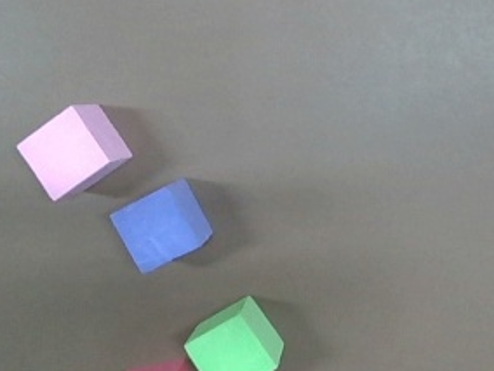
Input: Compared with the pink cube at (72, 152), is the purple cube at (160, 225) on the right or the left in the picture?
Output: right
Input: Find the purple cube at (160, 225) in the image. Is the green cube at (235, 347) to the right or left of it?
Output: right
Input: With respect to the picture, does the green cube at (235, 347) head down or up to reach the purple cube at (160, 225)?
Output: up
Input: In the image, going from the green cube at (235, 347) to the pink cube at (72, 152), is the direction up or down?
Output: up
Input: Is the purple cube at (160, 225) less than 0.1m in width? True or false?
Output: true
